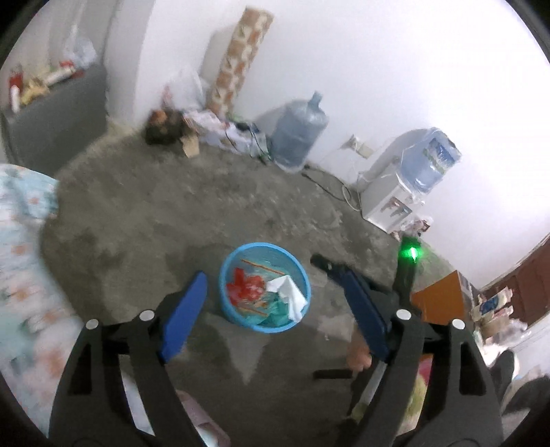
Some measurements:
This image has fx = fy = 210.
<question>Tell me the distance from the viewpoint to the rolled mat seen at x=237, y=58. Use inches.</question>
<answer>35.4 inches</answer>
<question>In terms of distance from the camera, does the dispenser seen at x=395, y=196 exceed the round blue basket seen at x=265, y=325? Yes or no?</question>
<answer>Yes</answer>
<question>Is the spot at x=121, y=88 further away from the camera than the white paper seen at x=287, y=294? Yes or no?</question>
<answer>Yes</answer>
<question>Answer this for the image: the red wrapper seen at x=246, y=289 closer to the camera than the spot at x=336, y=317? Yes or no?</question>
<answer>Yes</answer>
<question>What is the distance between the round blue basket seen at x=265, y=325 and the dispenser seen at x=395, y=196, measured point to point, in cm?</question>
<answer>107.5 centimetres</answer>
